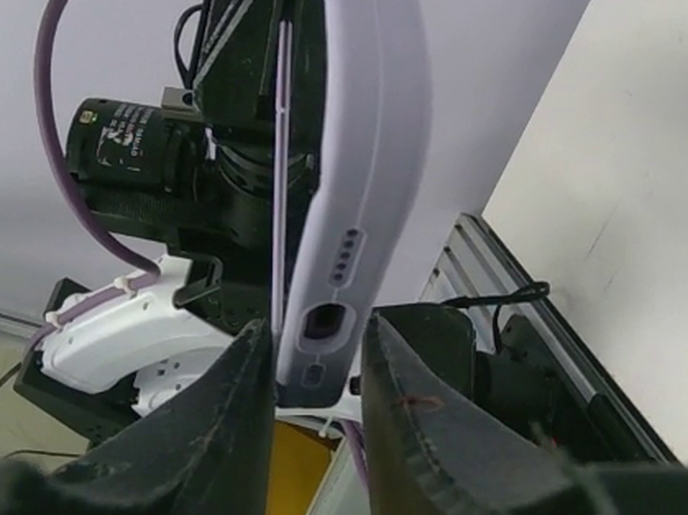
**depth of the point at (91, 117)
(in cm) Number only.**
32.8

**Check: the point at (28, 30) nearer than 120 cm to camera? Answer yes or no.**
yes

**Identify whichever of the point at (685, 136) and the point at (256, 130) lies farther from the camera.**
point at (685, 136)

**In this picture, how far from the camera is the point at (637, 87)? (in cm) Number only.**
55.7

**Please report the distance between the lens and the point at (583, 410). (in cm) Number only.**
48.8

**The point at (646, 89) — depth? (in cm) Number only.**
54.8

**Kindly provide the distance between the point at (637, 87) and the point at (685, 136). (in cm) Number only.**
8.7

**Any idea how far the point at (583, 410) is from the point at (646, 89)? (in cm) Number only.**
25.2

